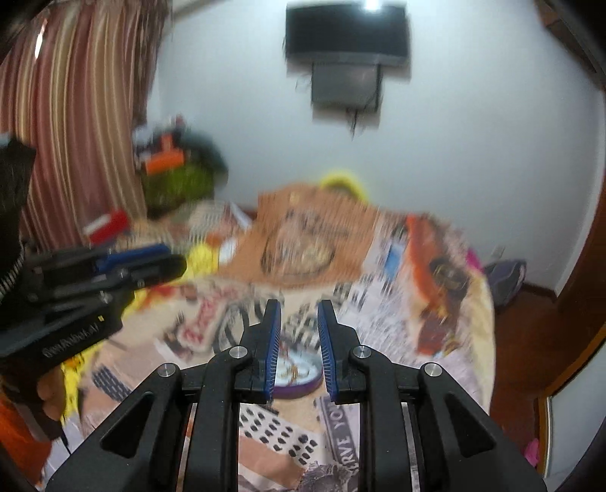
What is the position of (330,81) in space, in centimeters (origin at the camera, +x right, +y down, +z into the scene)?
(20.2, -96.4, 108.0)

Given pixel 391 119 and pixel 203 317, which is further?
pixel 391 119

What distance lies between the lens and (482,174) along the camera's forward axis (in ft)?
3.387

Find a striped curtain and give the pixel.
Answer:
(76,114)

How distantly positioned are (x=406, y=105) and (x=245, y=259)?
1215mm

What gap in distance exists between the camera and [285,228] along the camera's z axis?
0.702 metres

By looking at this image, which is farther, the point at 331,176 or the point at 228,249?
the point at 331,176

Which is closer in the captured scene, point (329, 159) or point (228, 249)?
point (228, 249)

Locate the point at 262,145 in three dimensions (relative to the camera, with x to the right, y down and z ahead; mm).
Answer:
(-229, -738, 1523)

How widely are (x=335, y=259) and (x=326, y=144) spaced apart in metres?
1.017

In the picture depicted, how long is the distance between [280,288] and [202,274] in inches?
9.15

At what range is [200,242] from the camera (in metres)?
0.981

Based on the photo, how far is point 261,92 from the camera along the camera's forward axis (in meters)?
1.314

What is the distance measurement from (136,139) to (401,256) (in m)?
1.983

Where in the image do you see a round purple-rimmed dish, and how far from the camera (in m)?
(297, 373), 0.287 m

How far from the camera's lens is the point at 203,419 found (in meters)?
0.047

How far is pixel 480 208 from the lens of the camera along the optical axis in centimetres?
114.1

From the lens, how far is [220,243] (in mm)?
974

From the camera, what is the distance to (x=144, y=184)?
4.889 ft
